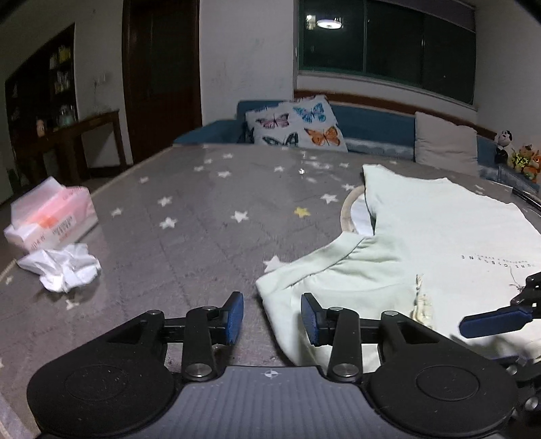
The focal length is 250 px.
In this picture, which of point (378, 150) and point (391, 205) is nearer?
point (391, 205)

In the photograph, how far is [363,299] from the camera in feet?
0.57

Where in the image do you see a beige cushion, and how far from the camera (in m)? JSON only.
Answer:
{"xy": [446, 145], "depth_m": 1.454}

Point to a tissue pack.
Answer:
[51, 220]

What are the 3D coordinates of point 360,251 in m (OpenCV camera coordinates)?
(0.082, 0.014, 0.224)

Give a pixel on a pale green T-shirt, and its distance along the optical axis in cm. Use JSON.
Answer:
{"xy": [423, 236], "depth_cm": 27.3}

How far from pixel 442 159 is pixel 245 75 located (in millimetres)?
1676

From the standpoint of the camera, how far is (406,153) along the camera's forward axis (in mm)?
1678

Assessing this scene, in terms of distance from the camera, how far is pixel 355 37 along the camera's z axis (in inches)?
75.01

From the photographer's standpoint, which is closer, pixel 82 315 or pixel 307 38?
pixel 82 315

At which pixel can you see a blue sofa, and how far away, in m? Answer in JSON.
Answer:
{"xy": [372, 125], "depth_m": 1.658}

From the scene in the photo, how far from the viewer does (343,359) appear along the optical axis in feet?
0.22

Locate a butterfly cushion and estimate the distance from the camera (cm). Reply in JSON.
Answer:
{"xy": [294, 125], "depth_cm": 151.7}

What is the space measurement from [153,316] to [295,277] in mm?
126

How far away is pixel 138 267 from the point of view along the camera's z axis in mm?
225

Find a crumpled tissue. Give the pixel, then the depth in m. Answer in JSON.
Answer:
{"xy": [64, 266], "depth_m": 0.180}

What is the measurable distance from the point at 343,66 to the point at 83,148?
3.15m

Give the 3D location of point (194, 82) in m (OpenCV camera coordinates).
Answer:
(-0.678, -1.344, 1.807)

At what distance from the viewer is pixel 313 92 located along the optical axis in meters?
2.06

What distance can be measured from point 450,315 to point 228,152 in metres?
0.53

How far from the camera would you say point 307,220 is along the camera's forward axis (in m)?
0.30

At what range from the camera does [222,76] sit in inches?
69.12

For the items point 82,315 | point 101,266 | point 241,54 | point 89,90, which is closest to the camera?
point 82,315
